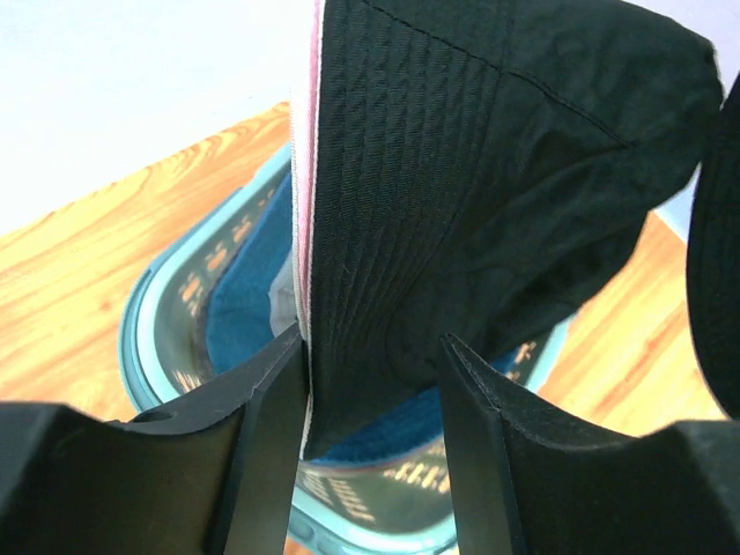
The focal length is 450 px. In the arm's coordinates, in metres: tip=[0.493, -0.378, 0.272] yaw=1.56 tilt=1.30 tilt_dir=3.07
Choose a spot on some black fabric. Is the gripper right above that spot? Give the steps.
Black fabric: at (504, 138)
Spot straight below the gripper: (311, 423)
Gap right in the image: about 0.042 m
Gap up in the image: about 0.074 m
Image right, in the arm's axes = (cos(yaw), sin(yaw)) = (cos(1.56), sin(1.56)) = (0.011, 1.000)
Image up, in the arm's axes = (-sin(yaw), cos(yaw)) = (-1.000, 0.011)
Move = gap right * image right + gap up * image up = 0.042 * (0.011, 1.000) + 0.074 * (-1.000, 0.011) = (-0.074, 0.043) m
New position = tip + move = (0.493, -0.378) + (-0.074, 0.043) = (0.419, -0.335) m
Length of the move = sqrt((-0.074)^2 + 0.043^2) = 0.086 m
Lined up (within 0.02 m)? 0.086 >= 0.02, so no
